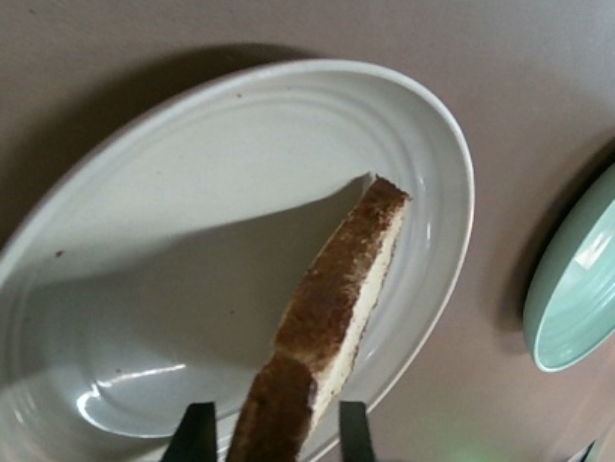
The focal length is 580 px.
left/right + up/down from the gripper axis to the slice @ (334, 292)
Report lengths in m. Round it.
right by 0.02m and up by 0.04m
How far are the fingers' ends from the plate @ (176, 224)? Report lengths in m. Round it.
approximately 0.07m
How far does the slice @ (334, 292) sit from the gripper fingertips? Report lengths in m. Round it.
approximately 0.04m
